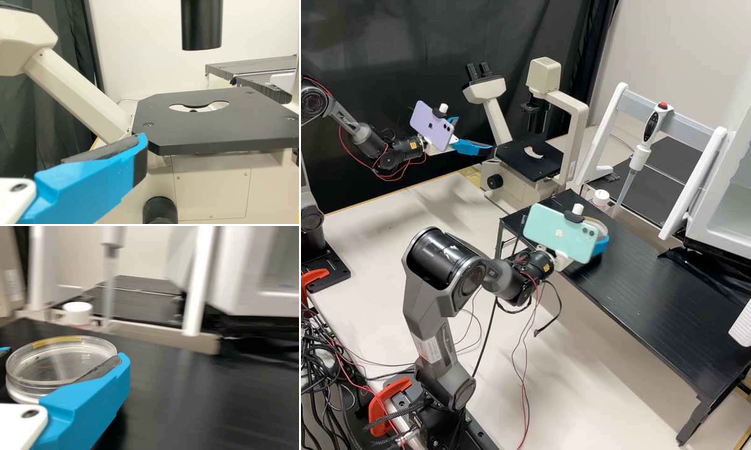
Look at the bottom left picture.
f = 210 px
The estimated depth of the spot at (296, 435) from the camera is 14.0cm.
